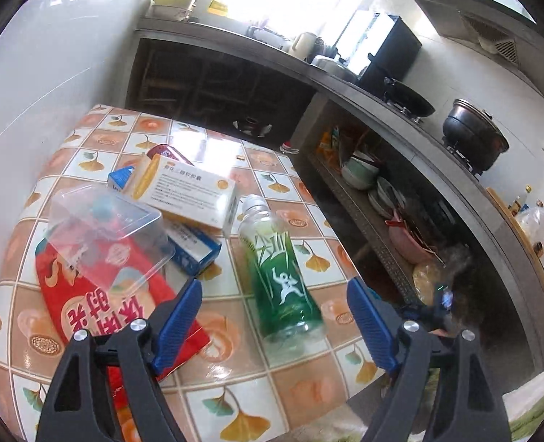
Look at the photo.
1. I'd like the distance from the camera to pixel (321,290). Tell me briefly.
Maybe 329 millimetres.
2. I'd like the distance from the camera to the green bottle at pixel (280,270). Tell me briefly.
Maybe 243 millimetres.
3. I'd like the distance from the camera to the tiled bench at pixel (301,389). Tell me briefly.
Maybe 200 millimetres.
